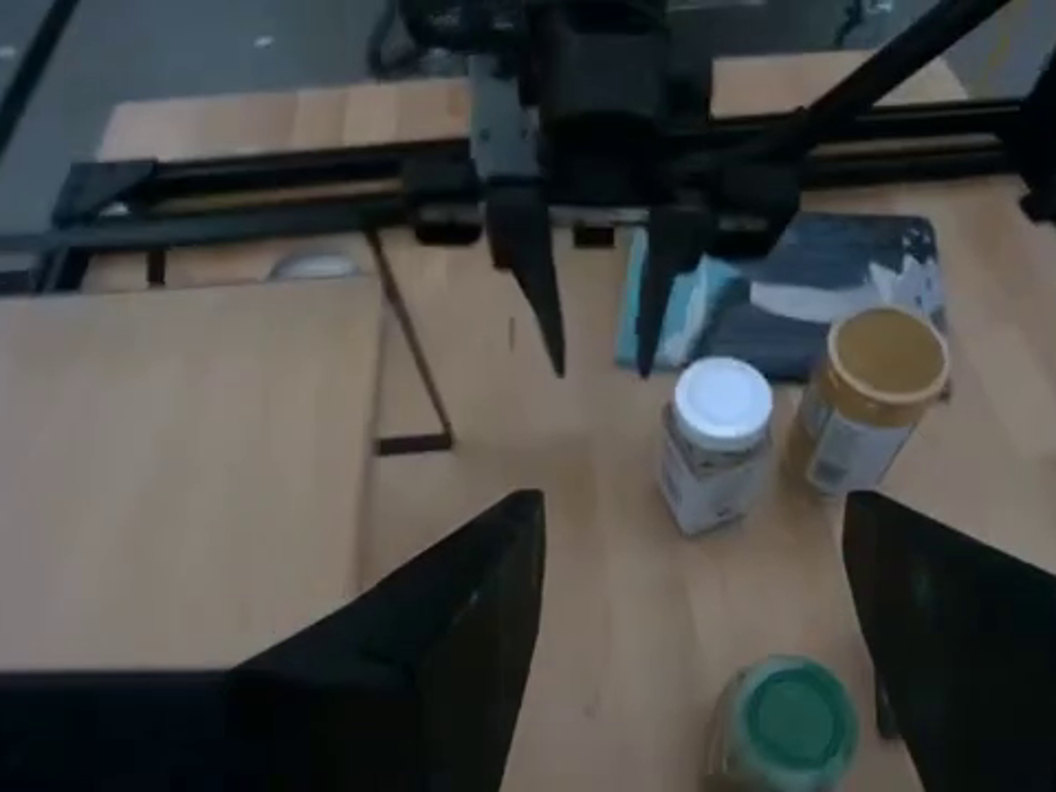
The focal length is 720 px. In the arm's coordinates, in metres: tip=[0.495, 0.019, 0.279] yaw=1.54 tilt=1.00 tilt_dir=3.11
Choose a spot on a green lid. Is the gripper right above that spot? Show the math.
Green lid: pixel (786, 716)
Going straight down, the gripper lands: below the image
Error right in the image ~ 0.043 m
Error up in the image ~ 0.012 m
Image right, in the arm's axes = (cos(yaw), sin(yaw)) = (cos(1.54), sin(1.54)) = (0.031, 1.000)
Image up, in the arm's axes = (-sin(yaw), cos(yaw)) = (-1.000, 0.031)
Move = error right * image right + error up * image up = 0.043 * (0.031, 1.000) + 0.012 * (-1.000, 0.031) = (-0.011, 0.043) m
New position = tip + move = (0.495, 0.019) + (-0.011, 0.043) = (0.484, 0.062) m
Distance to move = sqrt((-0.011)**2 + 0.043**2) = 0.044 m
Lined up (within 0.02 m)? 0.044 >= 0.02, so no
